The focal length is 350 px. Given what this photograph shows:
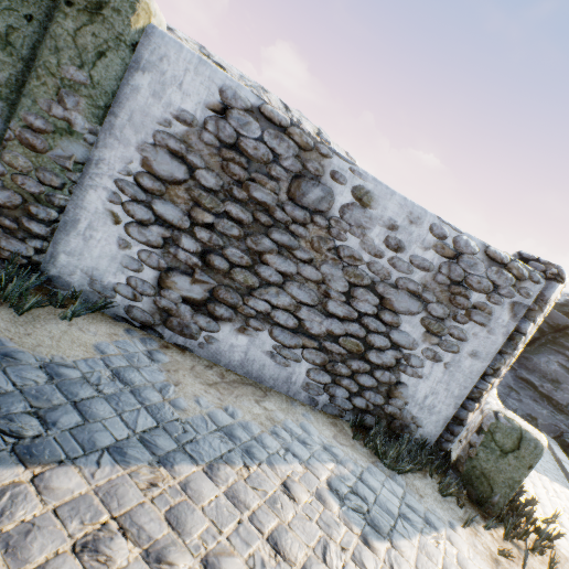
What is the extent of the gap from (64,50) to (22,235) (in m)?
1.87

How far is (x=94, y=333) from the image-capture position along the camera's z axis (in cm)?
381

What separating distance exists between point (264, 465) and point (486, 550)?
2705mm

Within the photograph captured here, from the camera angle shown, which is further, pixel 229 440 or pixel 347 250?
pixel 347 250

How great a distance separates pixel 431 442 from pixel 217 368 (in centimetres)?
321

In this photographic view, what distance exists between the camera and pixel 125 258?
4.14 metres

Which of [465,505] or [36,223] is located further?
[465,505]

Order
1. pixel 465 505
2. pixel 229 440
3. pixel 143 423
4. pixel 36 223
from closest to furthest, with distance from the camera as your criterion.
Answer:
pixel 143 423, pixel 229 440, pixel 36 223, pixel 465 505

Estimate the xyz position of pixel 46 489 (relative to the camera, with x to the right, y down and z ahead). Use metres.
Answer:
(-1.38, 1.19, 2.17)

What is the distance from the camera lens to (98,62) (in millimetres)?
3549

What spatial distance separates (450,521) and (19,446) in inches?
164

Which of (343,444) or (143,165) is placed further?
(343,444)

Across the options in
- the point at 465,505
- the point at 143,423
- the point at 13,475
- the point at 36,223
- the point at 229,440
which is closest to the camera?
the point at 13,475

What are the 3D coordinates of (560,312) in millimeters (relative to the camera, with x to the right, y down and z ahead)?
(10641, 1075, 12807)

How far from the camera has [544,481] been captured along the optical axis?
21.7 feet

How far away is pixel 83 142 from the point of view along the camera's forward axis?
3.75 m

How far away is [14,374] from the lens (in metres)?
2.83

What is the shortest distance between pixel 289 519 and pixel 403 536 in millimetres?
1266

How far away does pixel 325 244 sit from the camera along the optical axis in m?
4.20

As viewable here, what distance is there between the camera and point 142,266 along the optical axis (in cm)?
417

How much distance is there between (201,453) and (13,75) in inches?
159

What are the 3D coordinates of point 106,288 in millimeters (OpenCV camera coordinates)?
(-2022, 42, 4211)

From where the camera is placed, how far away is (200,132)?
12.7 feet
